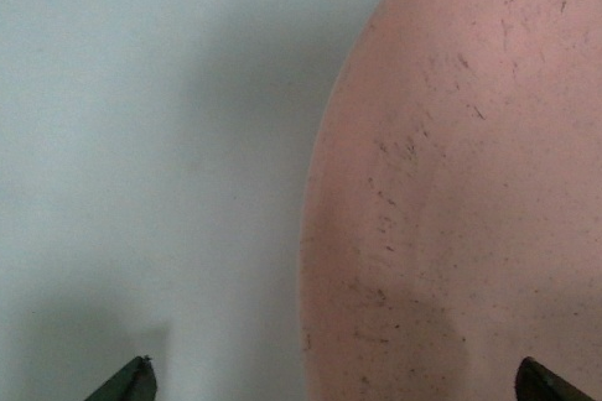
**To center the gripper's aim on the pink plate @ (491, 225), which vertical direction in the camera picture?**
Up

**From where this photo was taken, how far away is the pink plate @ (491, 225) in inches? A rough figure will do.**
5 inches

